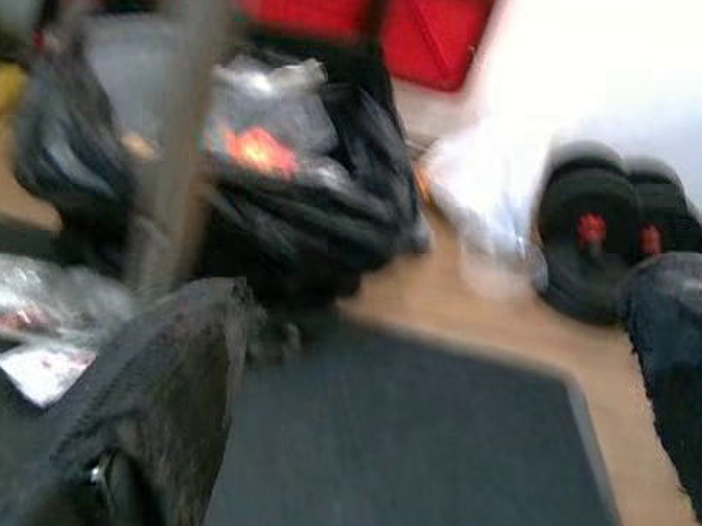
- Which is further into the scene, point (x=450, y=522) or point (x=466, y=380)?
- point (x=466, y=380)
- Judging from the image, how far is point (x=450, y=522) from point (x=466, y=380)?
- 22.5 cm
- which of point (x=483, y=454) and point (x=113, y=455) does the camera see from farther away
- point (x=483, y=454)
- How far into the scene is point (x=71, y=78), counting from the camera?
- 67.6 cm
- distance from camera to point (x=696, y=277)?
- 8.2 cm
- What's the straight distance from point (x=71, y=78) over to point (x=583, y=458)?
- 78.4 cm
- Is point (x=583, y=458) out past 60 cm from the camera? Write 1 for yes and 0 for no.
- 1
